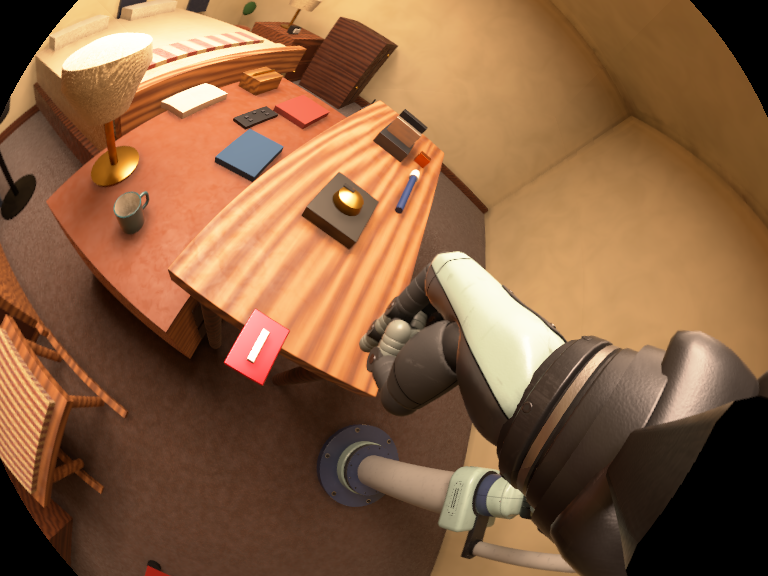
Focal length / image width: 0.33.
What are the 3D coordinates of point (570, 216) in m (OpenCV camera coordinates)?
(1.841, -0.706, 1.958)

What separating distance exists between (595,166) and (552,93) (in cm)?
98.3

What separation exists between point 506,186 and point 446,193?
953mm

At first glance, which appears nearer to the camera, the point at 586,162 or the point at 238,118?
the point at 238,118

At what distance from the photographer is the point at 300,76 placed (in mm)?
2105

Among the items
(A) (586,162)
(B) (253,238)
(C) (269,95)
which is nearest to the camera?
(B) (253,238)

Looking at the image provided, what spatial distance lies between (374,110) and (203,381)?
1474 millimetres

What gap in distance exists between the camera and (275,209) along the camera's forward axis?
507 mm

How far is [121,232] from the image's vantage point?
432 mm

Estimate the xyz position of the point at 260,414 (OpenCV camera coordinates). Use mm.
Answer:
(-568, 582, 969)

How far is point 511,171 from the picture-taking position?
111.11 inches

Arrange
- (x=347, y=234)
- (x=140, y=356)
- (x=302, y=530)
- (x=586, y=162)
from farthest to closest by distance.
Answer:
1. (x=586, y=162)
2. (x=302, y=530)
3. (x=140, y=356)
4. (x=347, y=234)

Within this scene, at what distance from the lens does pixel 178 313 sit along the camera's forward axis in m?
0.500

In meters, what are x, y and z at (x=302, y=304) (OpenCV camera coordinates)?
(-0.157, 0.032, 0.469)

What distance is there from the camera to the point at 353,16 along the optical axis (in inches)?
67.39

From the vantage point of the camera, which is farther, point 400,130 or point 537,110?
point 537,110

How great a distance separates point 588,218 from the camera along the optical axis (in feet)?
5.714

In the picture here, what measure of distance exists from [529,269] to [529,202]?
108.8 cm

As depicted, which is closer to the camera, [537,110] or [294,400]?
[294,400]

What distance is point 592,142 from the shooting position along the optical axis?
2.015 meters

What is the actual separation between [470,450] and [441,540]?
0.757m

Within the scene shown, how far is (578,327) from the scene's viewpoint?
1.412 m

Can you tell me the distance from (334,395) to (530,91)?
349.2 centimetres
